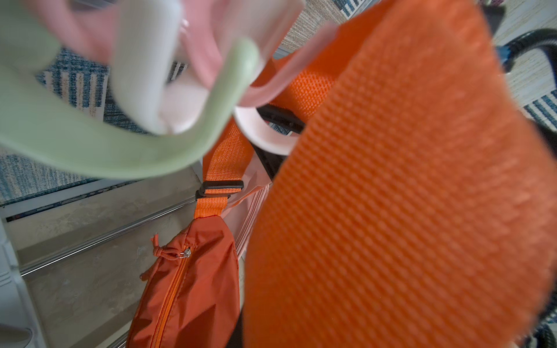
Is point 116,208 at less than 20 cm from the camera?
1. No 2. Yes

1.

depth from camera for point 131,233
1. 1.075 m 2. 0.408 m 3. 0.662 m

2.

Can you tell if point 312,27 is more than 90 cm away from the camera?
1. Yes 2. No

2.

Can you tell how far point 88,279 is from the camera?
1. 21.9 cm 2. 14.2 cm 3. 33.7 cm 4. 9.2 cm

3.

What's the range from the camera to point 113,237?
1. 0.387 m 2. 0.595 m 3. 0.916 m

1.

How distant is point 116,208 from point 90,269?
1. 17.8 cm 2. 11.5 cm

2.

